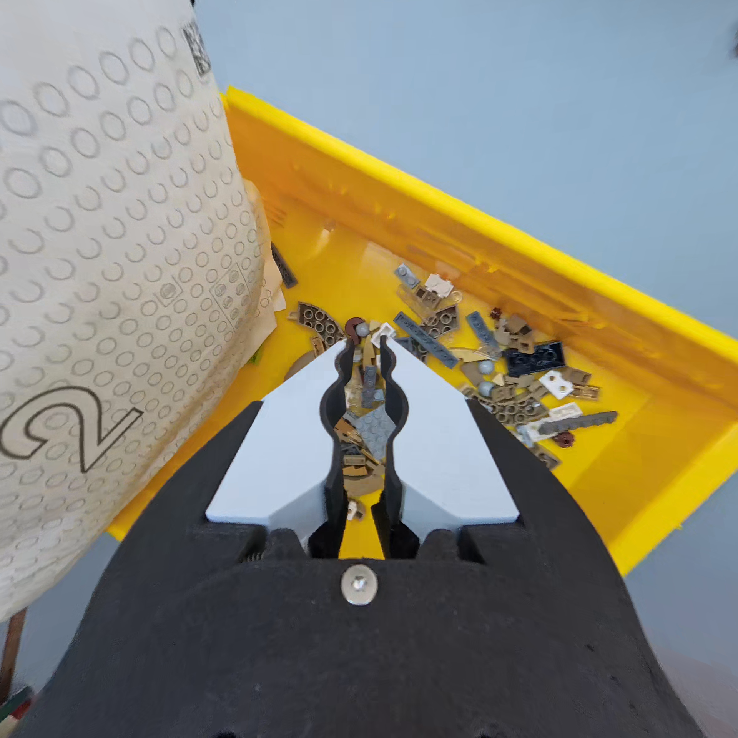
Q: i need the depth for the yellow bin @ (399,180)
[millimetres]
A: 101 millimetres
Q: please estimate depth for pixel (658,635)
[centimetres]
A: 21.8 centimetres
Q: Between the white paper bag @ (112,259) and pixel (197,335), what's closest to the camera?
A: The white paper bag @ (112,259)
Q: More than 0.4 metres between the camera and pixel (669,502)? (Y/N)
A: N
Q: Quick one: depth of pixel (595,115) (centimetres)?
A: 16.8 centimetres
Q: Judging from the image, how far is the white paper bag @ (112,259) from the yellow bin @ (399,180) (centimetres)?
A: 9.2 centimetres
